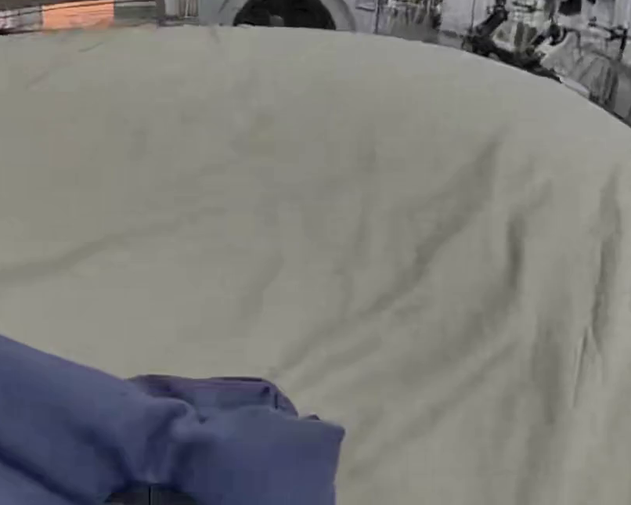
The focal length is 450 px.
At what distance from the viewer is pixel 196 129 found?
315 mm

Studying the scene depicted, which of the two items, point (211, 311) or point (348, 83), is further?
point (348, 83)

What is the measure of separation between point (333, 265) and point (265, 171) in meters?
0.093

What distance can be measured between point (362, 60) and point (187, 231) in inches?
19.80

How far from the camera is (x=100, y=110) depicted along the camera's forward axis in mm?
330

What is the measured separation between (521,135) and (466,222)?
0.245 meters

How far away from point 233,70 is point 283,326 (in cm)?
37.3

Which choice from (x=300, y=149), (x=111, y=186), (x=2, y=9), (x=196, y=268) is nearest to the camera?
(x=196, y=268)

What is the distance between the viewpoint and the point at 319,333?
0.176 m

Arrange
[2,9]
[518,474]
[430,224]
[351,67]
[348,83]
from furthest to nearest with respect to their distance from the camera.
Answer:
1. [2,9]
2. [351,67]
3. [348,83]
4. [430,224]
5. [518,474]

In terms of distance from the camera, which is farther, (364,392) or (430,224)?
(430,224)

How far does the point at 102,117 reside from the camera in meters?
0.318

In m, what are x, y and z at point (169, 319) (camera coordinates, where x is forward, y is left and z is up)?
(0.167, 0.057, -0.026)

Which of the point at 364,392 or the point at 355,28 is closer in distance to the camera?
the point at 364,392

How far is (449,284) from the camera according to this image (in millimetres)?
219

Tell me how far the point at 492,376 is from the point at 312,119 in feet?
0.843

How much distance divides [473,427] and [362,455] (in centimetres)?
4.9

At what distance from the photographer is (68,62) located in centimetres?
47.1

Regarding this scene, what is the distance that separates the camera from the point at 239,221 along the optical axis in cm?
22.7

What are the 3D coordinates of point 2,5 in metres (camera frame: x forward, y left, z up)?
(1.049, 0.914, 0.851)

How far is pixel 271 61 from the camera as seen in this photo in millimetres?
523

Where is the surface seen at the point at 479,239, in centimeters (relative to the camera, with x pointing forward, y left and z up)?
(25.9, -9.8, 0.9)

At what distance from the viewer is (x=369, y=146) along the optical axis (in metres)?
0.337
